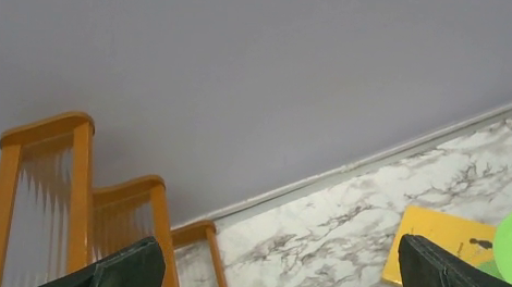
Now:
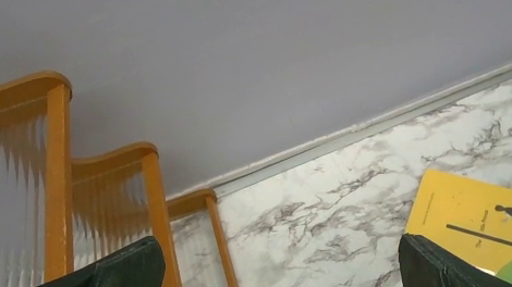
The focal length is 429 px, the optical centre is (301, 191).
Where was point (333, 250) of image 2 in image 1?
[322, 278]
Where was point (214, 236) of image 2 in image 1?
[212, 264]
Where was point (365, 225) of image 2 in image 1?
[351, 255]
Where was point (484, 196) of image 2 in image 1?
[460, 230]
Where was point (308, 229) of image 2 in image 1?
[299, 259]
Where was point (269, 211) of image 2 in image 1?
[264, 242]
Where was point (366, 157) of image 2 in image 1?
[354, 194]
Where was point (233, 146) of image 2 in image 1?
[233, 182]
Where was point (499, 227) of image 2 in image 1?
[473, 258]
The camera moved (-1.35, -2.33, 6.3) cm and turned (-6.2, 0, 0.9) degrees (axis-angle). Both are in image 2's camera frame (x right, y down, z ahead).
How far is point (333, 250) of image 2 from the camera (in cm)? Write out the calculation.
In image 1: (322, 278)
Lens distortion: small
Corrected for the turn = (322, 278) rotated by (6.2, 0, -0.9) degrees = (323, 230)
Disparity in y = 230 − 250 = -20 px
Pixels from centre = 230 − 191 = 39 px
Depth = (focal length × move down − pixels from centre × move ahead) ÷ disparity = (429 × (-2.33) − 39 × 6.3) ÷ (-20) = (-999.57 − 245.7) ÷ (-20) = -1245.27 ÷ (-20) = 62.3 cm
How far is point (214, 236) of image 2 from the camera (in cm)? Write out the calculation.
In image 1: (212, 264)
Lens distortion: small
Corrected for the turn = (212, 264) rotated by (6.2, 0, -0.9) degrees = (214, 218)
Disparity in y = 218 − 236 = -18 px
Pixels from centre = 218 − 191 = 27 px
Depth = (focal length × move down − pixels from centre × move ahead) ÷ disparity = (429 × (-2.33) − 27 × 6.3) ÷ (-18) = (-999.57 − 170.1) ÷ (-18) = -1169.67 ÷ (-18) = 65.0 cm
